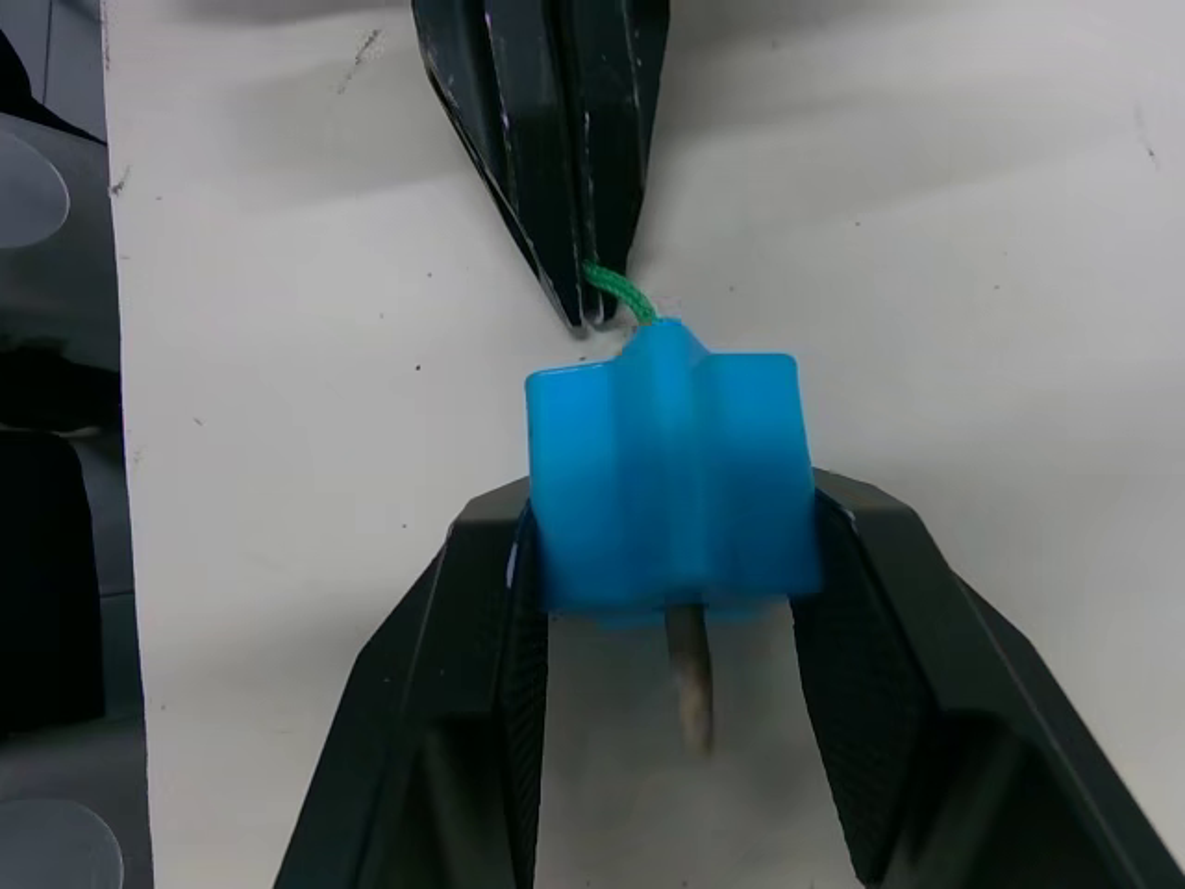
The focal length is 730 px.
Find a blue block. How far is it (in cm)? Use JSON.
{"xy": [673, 486], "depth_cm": 7.2}
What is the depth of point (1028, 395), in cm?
10.3
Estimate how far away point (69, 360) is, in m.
0.280
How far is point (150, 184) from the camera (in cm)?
11.6
